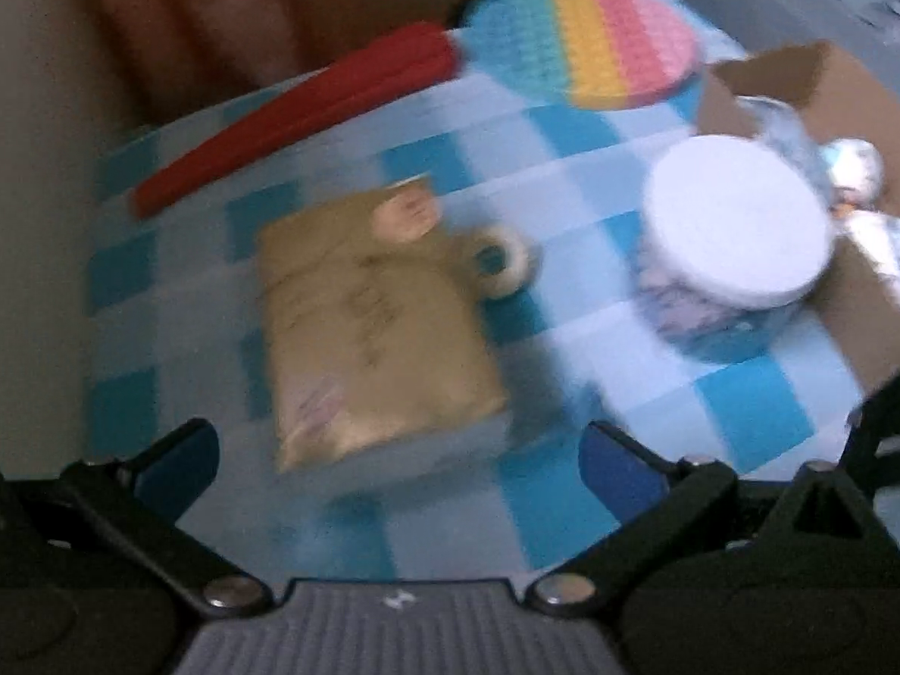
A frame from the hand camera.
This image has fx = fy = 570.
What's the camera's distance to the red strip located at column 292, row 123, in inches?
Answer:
The camera is 15.5 inches from the red strip located at column 292, row 123.
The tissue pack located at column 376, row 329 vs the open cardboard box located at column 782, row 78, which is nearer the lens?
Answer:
The closer one is the tissue pack.
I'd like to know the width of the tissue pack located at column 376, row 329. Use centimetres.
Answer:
Approximately 9.1 centimetres.
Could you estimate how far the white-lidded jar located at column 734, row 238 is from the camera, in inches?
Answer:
Around 8.6 inches.
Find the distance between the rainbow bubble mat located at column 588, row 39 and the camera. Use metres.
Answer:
I'd say 0.405 metres.
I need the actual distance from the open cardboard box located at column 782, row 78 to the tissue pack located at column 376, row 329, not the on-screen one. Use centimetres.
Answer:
They're about 32.5 centimetres apart.
